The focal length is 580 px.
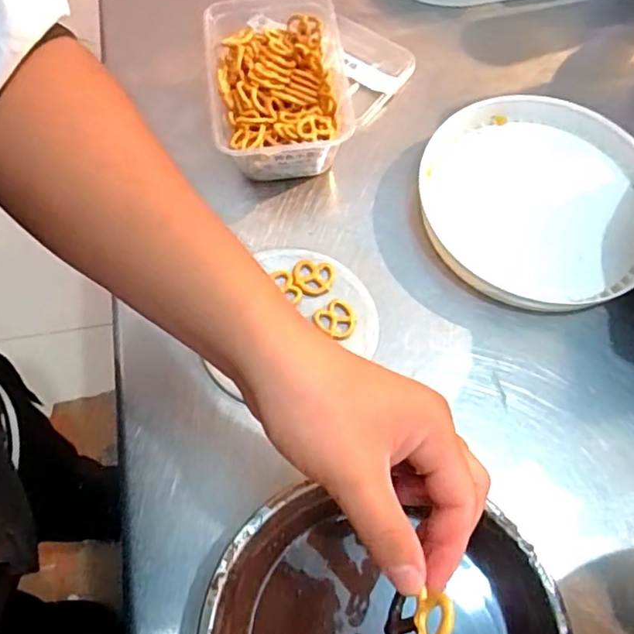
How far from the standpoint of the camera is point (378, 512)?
220mm

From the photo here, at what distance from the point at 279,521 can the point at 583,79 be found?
53.2cm

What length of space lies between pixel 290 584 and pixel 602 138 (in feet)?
1.53

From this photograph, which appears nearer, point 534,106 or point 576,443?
point 576,443

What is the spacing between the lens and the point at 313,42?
53.5 centimetres

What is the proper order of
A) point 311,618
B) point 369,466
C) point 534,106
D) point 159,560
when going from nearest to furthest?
point 369,466
point 311,618
point 159,560
point 534,106

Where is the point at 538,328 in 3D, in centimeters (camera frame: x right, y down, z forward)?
(17.6, 0.9, 46.4)

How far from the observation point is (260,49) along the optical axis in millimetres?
529

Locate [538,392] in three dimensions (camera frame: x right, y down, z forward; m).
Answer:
(0.170, 0.058, 0.446)

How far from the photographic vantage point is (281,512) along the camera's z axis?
34.5 cm

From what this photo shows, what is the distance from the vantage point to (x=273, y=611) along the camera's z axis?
357mm

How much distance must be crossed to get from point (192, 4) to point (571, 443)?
1.851 ft

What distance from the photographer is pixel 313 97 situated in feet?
1.72

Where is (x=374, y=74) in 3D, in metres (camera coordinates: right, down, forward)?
(0.055, -0.233, 0.571)

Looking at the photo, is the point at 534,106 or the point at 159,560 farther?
the point at 534,106

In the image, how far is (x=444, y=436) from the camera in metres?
0.23

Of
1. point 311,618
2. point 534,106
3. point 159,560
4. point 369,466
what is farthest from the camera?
point 534,106

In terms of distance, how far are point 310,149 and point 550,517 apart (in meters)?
0.33

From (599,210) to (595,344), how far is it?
12.4 centimetres

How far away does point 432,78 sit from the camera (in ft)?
1.98

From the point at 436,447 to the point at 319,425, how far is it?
5.0 centimetres

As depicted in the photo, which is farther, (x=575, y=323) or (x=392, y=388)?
(x=575, y=323)

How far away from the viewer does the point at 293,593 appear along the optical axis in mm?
367
